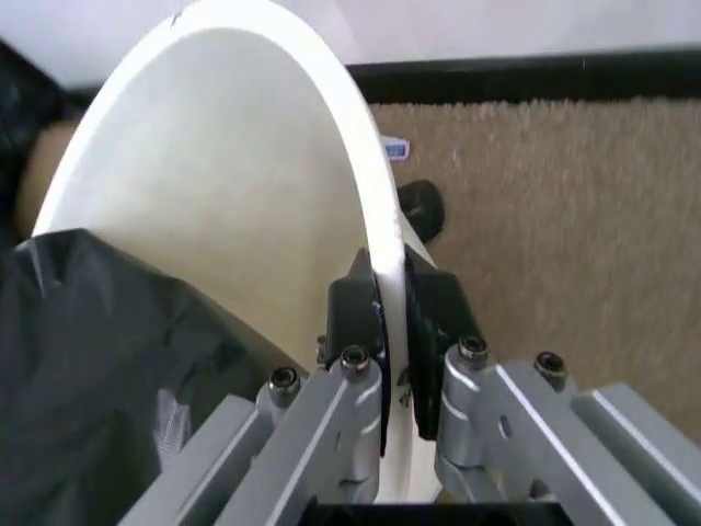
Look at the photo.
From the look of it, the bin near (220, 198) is 23 cm from the camera.
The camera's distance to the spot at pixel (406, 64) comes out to 39 cm.
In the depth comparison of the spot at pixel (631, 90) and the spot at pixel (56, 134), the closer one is the spot at pixel (631, 90).
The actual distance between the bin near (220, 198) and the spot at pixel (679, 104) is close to 42 cm.
